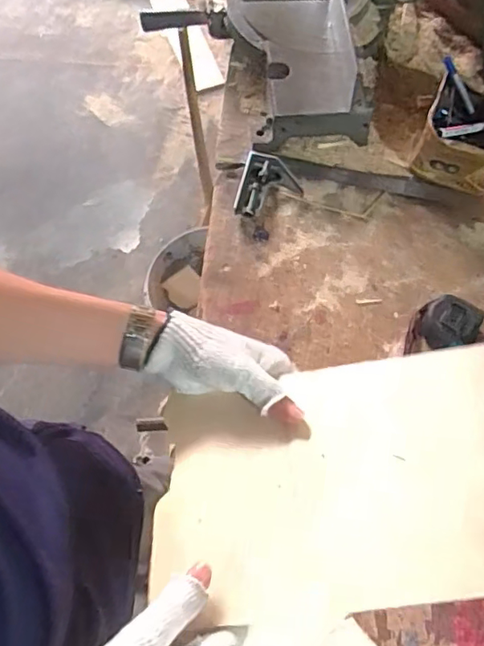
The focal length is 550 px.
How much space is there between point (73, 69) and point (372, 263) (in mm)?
1535

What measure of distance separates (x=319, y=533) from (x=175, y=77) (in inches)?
63.18

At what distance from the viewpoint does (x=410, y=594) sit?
1.192 feet

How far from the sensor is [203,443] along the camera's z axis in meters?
0.451

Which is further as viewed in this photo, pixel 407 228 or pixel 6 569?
pixel 407 228

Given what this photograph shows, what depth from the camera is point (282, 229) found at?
0.697 m

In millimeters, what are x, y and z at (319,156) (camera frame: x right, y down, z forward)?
(106, -226, 736)

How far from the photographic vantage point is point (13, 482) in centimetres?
36.0

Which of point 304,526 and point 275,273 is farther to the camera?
point 275,273

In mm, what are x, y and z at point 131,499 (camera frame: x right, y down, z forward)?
(-100, 162, 515)

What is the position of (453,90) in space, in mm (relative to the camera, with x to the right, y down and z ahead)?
(275, -300, 685)

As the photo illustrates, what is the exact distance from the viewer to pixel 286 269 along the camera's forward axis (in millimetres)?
676

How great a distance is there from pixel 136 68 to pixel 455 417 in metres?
1.682

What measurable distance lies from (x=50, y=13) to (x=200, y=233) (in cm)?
120.7

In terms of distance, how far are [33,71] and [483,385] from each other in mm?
1845

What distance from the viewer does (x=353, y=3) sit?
0.744 metres

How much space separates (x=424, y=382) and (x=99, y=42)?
1.793 m

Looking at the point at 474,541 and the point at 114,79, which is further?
the point at 114,79

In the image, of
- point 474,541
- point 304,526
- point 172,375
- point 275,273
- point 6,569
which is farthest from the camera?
point 275,273

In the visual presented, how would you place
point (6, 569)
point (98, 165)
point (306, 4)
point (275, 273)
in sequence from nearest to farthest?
point (6, 569)
point (275, 273)
point (306, 4)
point (98, 165)

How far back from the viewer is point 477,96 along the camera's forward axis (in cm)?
67.7

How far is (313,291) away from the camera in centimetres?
66.0

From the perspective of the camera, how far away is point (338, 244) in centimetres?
68.2
